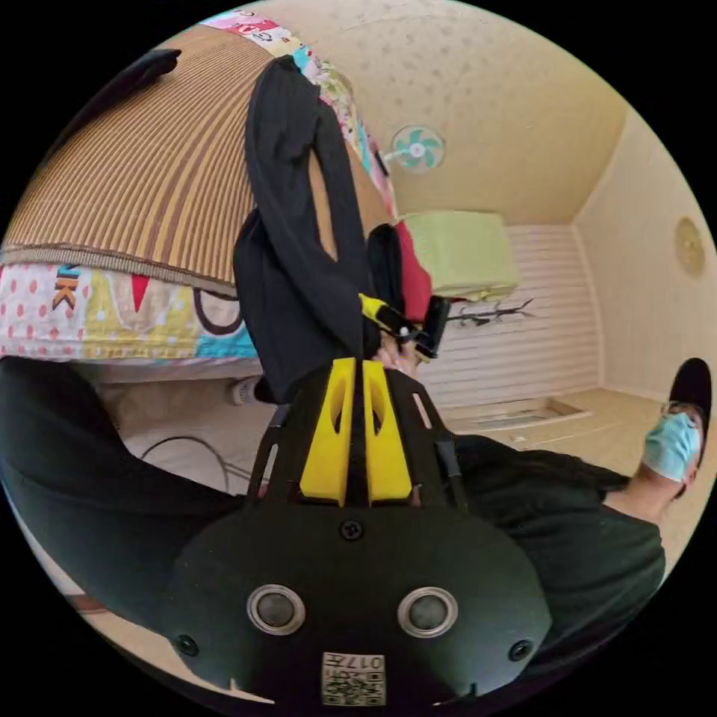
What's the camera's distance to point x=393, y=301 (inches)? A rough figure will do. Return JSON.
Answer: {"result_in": 28}
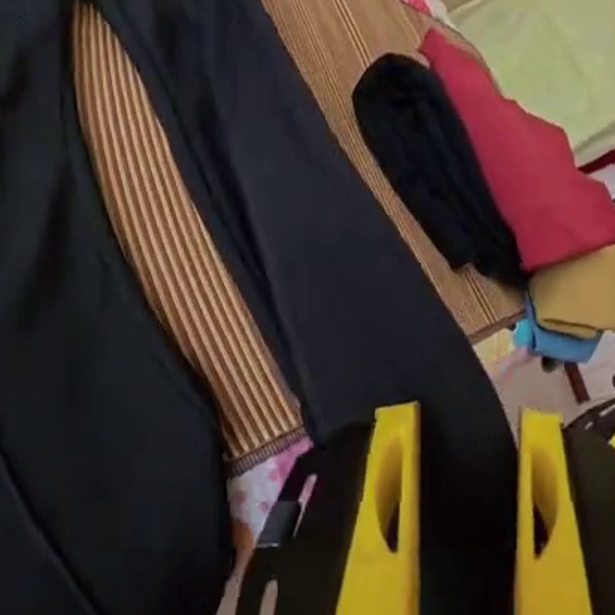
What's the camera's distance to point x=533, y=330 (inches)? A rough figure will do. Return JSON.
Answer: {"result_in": 26}
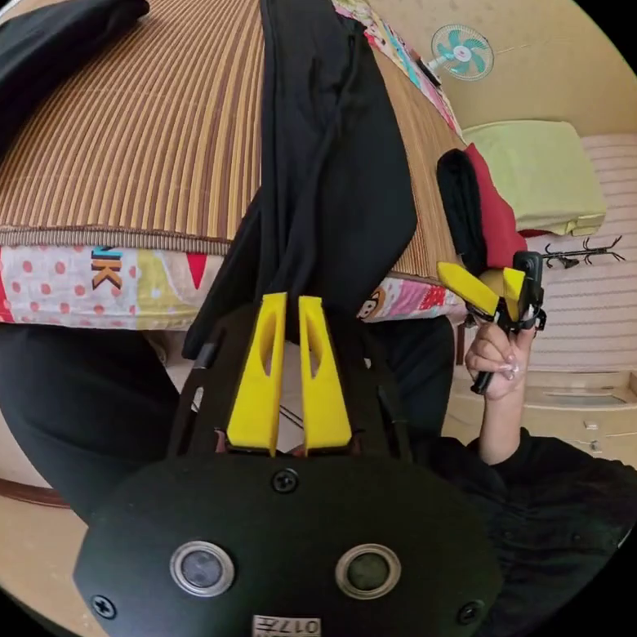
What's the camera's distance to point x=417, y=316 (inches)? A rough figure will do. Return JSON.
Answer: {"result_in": 20}
